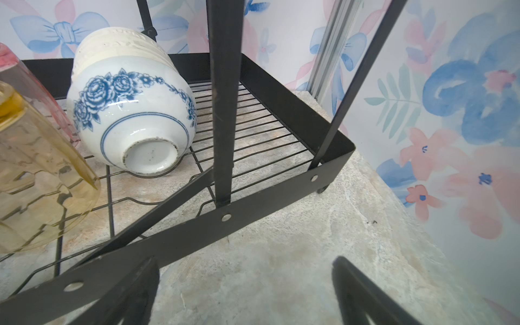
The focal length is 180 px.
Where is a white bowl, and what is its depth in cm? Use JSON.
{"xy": [130, 100], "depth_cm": 14.4}
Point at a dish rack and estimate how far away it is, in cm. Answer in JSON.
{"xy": [271, 122], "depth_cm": 32.7}
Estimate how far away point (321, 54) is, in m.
0.41
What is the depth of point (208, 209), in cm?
20.5
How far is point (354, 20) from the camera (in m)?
0.36
